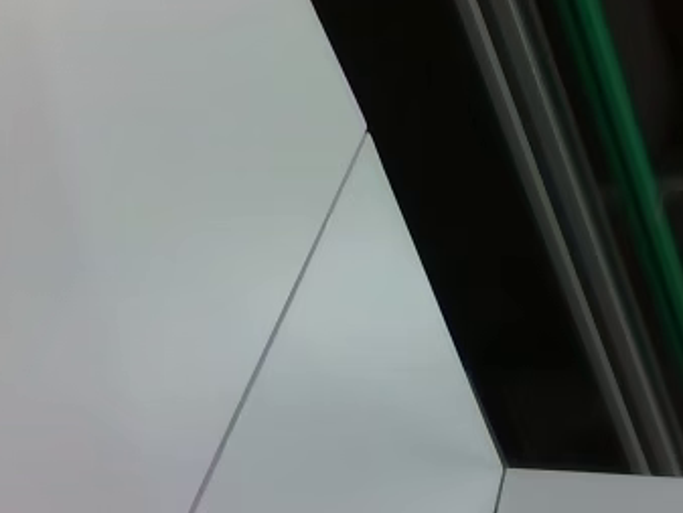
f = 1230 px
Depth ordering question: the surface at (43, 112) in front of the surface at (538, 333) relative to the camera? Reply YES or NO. YES
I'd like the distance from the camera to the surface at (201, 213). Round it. 0.6 metres
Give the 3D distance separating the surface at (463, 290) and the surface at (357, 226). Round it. 1.5 metres
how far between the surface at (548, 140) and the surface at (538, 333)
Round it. 0.4 metres
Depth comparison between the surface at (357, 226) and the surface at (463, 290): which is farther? the surface at (463, 290)
